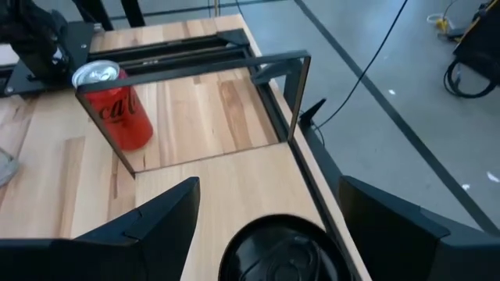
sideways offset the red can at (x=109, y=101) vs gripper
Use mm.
178 millimetres left

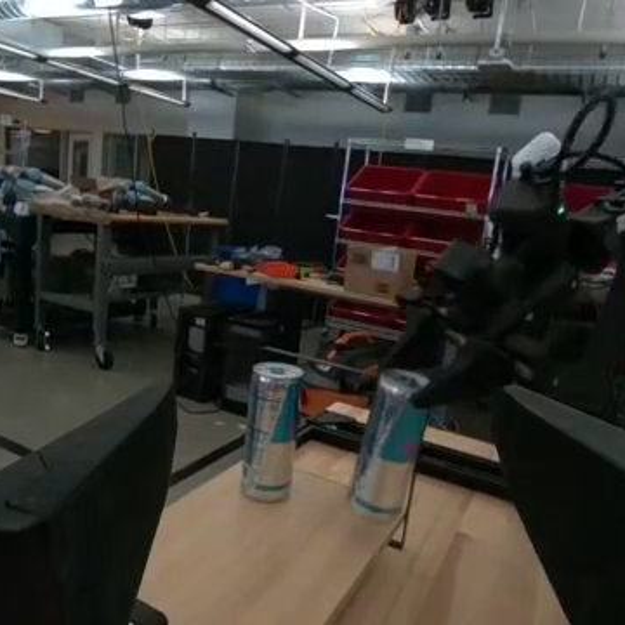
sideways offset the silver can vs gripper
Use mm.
71 millimetres right

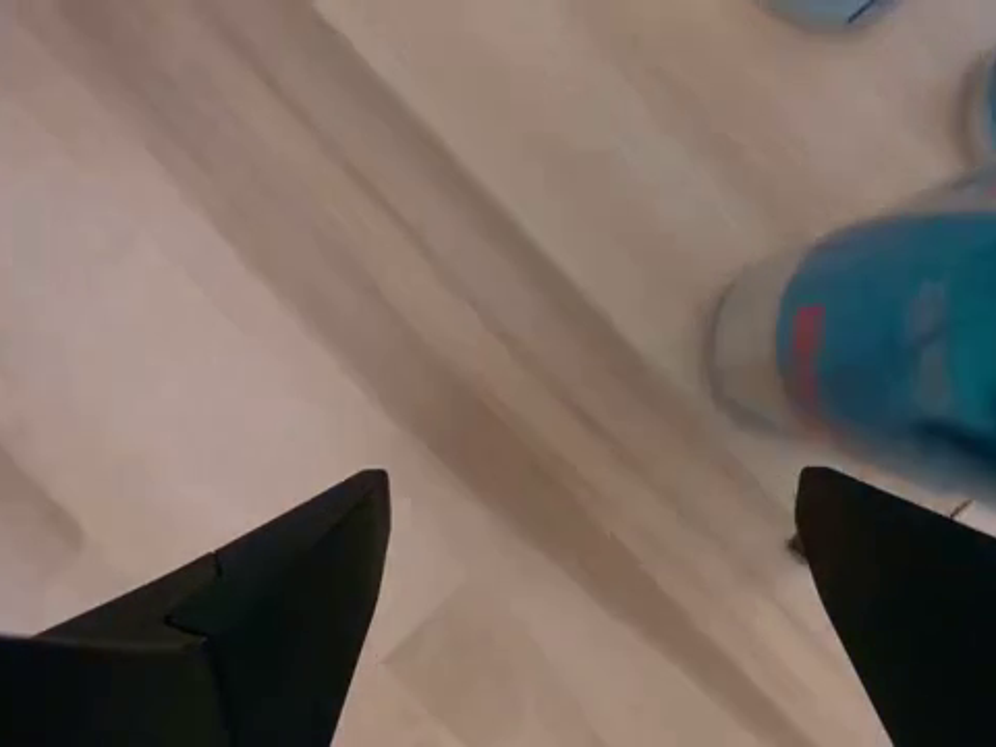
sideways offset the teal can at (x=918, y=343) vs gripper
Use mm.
48 millimetres right

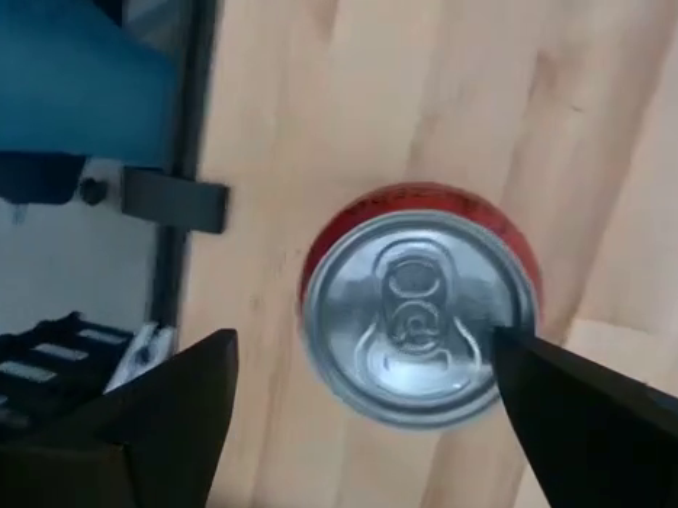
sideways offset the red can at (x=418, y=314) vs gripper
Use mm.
10 millimetres right

